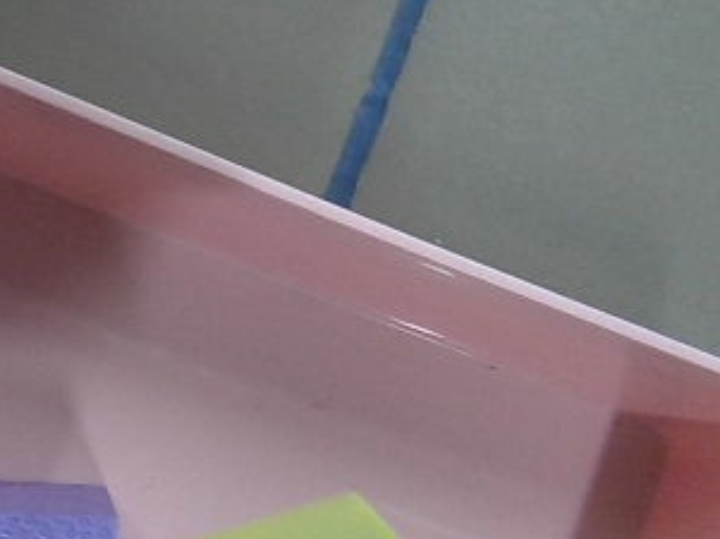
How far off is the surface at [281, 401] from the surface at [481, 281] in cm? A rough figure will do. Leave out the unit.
11
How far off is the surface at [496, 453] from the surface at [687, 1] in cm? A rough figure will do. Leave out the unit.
19
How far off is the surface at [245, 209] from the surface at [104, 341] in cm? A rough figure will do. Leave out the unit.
9
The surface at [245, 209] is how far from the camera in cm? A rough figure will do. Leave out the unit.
31
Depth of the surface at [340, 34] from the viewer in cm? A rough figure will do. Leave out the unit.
40
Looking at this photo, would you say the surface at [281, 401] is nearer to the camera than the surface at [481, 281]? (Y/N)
N.
